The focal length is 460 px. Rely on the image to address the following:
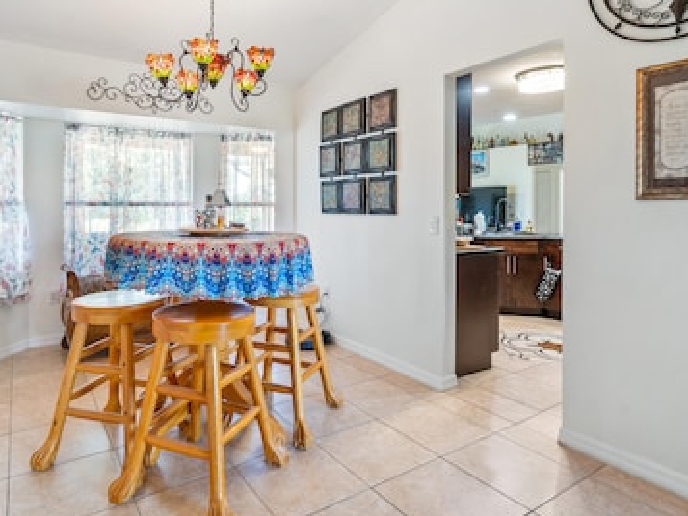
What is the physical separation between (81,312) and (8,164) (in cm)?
204

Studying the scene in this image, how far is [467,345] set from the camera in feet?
11.2

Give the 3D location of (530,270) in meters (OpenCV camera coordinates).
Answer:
(1.96, 0.09, 5.23)

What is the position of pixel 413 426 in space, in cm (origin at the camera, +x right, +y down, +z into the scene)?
(34, 89, 263)

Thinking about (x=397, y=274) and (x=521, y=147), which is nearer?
(x=397, y=274)

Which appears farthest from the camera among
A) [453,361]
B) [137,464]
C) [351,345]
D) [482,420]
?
[351,345]

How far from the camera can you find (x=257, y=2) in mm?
2908

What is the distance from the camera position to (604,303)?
2.34 metres

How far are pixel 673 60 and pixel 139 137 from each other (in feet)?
12.3

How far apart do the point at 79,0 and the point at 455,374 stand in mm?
3494

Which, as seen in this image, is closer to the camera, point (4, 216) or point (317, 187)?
point (4, 216)

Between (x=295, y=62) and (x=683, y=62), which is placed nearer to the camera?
(x=683, y=62)

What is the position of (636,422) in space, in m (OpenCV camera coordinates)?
(1.26, 0.70, 2.28)

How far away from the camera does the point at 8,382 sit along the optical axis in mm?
2910

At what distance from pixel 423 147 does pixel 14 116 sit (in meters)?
3.11

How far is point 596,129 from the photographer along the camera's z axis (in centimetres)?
224

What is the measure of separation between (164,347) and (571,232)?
2007mm

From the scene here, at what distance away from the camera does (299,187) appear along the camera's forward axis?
170 inches

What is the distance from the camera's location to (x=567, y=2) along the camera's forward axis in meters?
2.25

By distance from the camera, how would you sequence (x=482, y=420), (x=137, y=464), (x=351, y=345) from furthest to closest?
(x=351, y=345), (x=482, y=420), (x=137, y=464)

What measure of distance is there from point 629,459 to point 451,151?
70.8 inches

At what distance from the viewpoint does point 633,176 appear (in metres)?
2.16

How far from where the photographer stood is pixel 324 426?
8.45 ft
